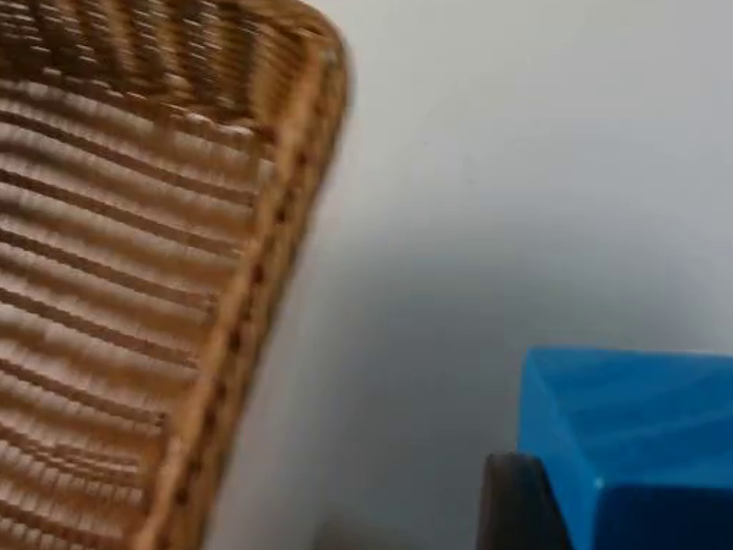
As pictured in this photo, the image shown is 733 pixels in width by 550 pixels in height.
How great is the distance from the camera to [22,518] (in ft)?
1.32

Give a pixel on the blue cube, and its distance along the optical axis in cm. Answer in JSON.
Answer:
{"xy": [706, 468], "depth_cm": 9.7}

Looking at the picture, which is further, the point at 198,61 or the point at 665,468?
the point at 198,61

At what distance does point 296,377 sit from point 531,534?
34.8 cm

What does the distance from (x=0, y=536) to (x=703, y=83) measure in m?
0.41

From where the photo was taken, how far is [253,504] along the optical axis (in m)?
0.41

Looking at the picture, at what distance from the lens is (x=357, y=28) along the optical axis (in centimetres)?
51.0

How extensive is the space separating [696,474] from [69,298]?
395 mm

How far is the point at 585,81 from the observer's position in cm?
47.1

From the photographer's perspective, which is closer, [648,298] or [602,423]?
[602,423]

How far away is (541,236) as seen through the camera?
441 mm

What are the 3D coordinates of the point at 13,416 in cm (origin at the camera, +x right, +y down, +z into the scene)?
(-16.7, 6.7, 42.4)

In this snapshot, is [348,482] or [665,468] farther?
[348,482]

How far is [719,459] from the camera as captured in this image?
3.89 inches

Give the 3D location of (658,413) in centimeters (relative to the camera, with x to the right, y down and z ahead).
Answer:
(3.7, 1.8, 11.2)

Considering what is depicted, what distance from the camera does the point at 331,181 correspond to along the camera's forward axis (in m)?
0.47

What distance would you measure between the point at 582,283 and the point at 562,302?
0.01 metres

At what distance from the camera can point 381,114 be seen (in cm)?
48.5
